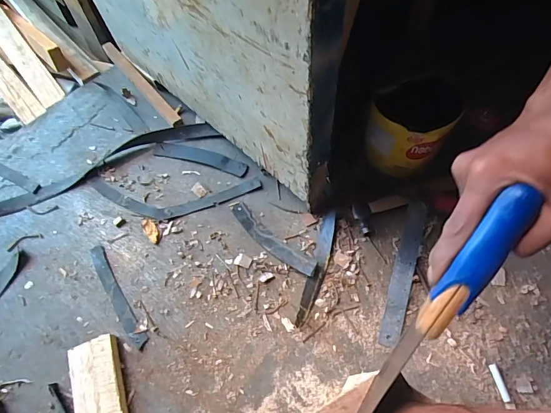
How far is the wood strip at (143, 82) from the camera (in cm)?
88.7
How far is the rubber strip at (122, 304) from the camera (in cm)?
71.4
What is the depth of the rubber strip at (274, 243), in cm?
74.2
